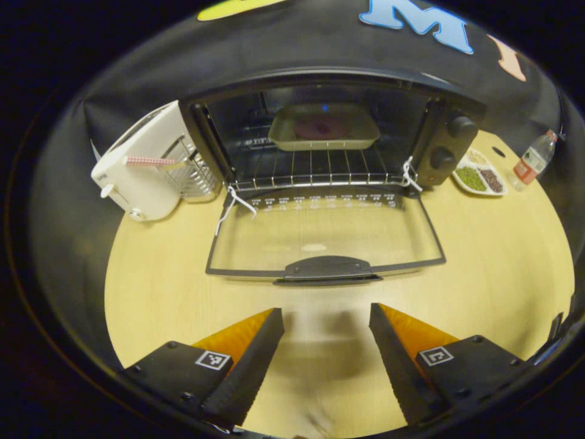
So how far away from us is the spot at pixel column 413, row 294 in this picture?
7.2 in.

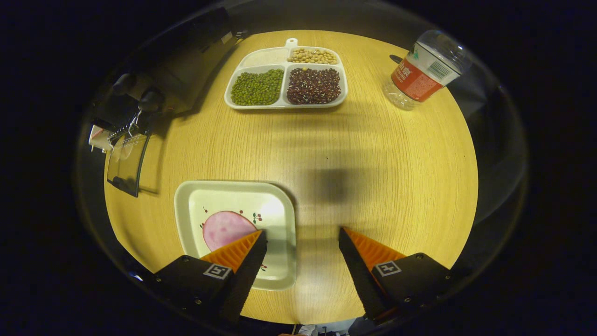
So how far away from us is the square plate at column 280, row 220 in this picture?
5.9 in.

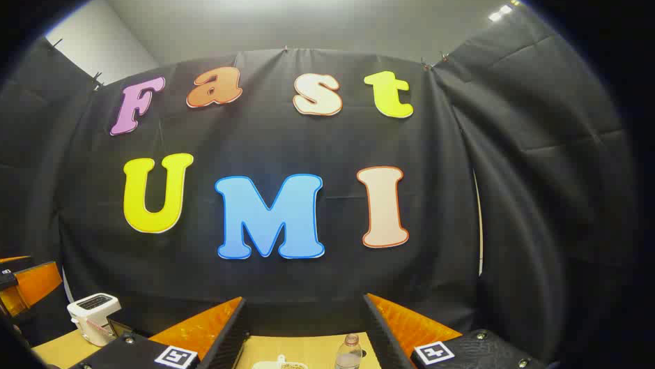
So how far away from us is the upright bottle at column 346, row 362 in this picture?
13.4 in.

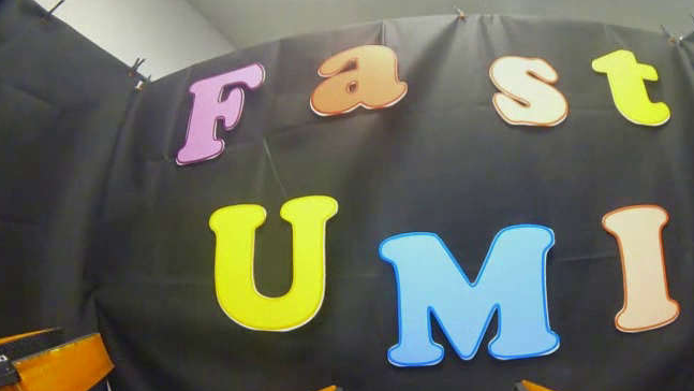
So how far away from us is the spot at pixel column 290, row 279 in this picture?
28.2 in.

